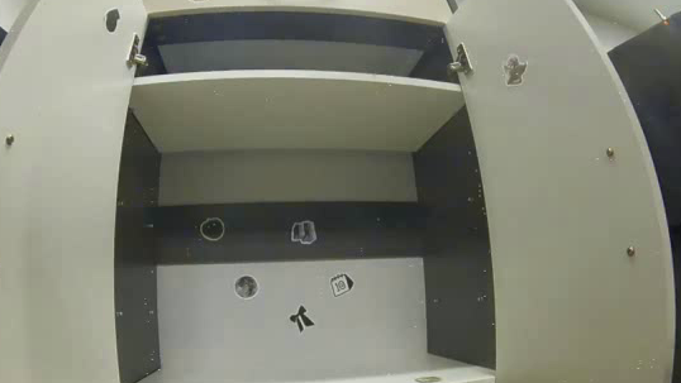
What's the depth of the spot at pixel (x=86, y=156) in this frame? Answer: 338 mm
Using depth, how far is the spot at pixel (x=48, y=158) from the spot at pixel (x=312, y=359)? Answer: 574 mm
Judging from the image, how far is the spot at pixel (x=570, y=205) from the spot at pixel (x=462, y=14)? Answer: 380 mm
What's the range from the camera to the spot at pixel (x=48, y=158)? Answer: 260 mm
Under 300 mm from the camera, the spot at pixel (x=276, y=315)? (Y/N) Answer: N
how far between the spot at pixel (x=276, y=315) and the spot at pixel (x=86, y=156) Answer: 459 mm
